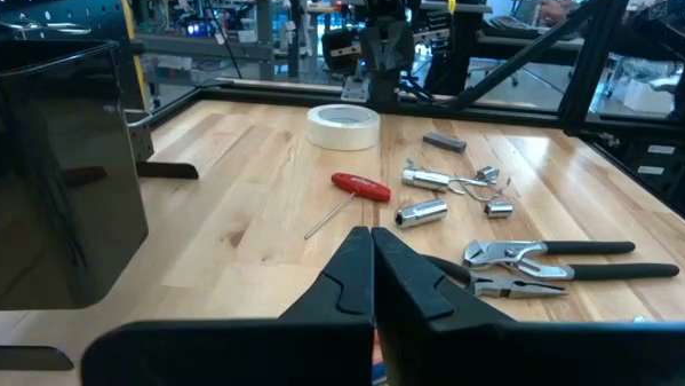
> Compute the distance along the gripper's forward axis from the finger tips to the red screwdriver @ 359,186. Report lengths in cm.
roughly 31.4 centimeters
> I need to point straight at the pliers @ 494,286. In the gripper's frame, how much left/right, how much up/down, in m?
right 0.114 meters, down 0.128 meters
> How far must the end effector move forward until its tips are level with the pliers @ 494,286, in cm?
roughly 16.1 centimeters
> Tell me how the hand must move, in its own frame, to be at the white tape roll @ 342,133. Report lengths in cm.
left 1.4 centimeters, down 6.2 centimeters, forward 44.3 centimeters
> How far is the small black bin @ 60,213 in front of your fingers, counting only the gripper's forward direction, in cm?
roughly 6.6 centimeters
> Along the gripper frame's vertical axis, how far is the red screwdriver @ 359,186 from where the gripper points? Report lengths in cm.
down 9.6 centimeters
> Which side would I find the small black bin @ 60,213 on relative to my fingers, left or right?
left
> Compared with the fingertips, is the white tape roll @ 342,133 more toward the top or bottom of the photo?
top
